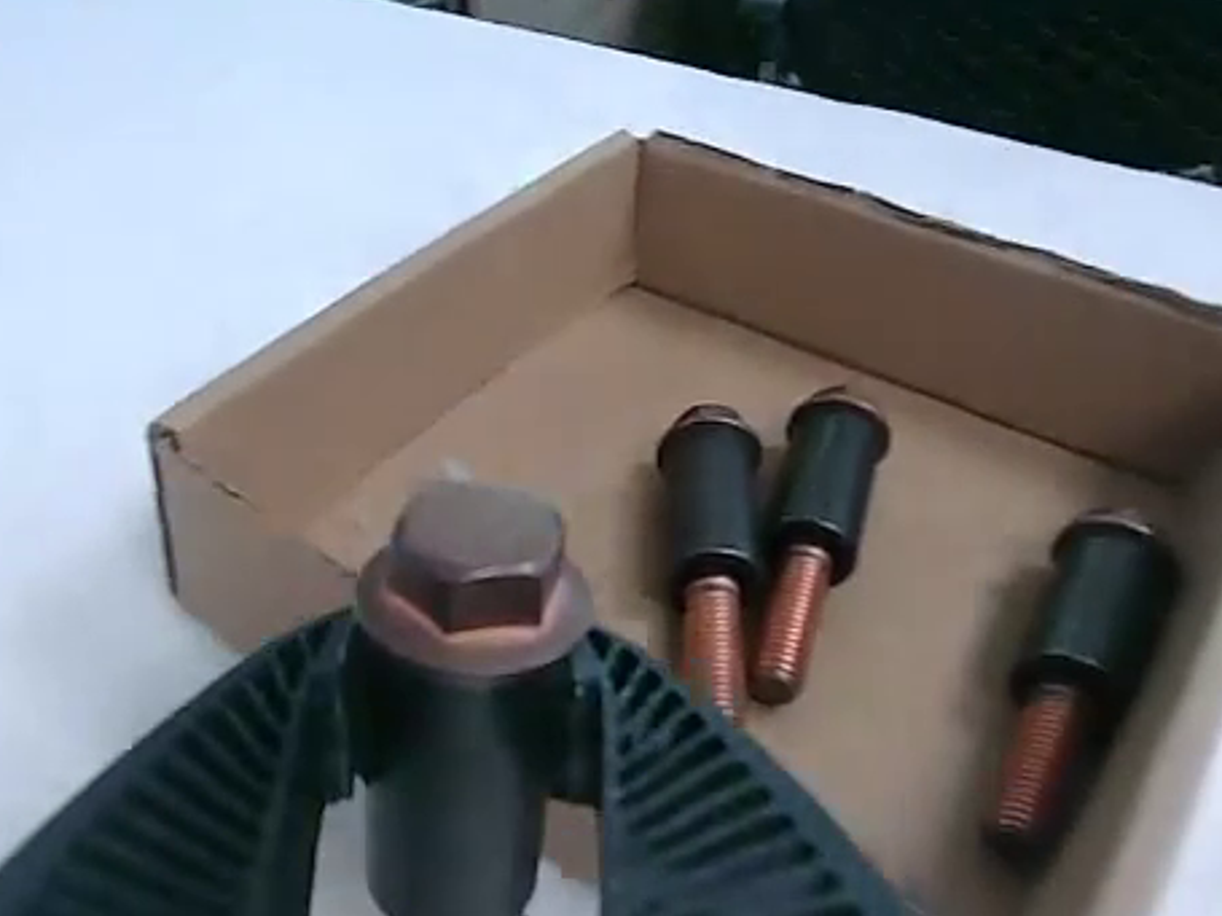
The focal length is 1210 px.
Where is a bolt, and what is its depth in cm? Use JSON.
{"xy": [836, 436], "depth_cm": 24.0}
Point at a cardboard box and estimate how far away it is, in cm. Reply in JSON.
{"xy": [664, 275], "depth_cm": 30.4}
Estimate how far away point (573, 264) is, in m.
0.287
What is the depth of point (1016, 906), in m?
0.186
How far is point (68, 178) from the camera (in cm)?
35.3
